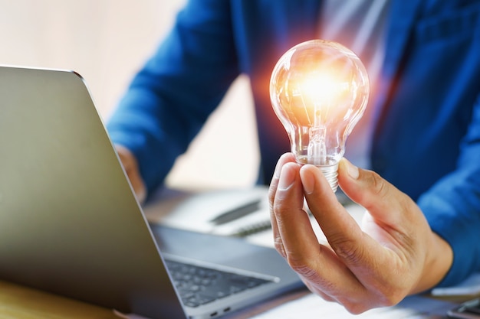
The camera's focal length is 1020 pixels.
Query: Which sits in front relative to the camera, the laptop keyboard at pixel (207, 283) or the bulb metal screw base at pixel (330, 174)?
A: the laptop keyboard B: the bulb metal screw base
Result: B
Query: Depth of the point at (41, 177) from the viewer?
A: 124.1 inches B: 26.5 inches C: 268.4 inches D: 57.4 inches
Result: B
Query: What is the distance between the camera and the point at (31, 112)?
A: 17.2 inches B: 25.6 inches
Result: B
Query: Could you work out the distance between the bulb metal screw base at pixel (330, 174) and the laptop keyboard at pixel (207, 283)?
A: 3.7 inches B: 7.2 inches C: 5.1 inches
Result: B
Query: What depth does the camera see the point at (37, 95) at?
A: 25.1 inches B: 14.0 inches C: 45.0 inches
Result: A
